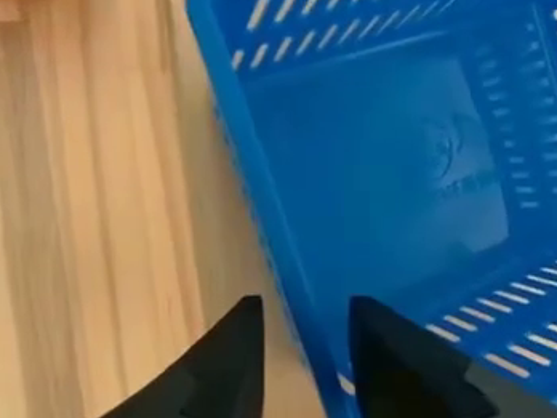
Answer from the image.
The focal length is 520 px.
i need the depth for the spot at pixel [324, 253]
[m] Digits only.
0.277
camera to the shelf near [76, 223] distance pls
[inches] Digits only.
11.0
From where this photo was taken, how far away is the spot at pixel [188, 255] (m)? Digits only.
0.300
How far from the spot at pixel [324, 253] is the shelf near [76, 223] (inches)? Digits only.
5.3
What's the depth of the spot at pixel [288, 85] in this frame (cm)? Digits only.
26.3
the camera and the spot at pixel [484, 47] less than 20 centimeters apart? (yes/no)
no
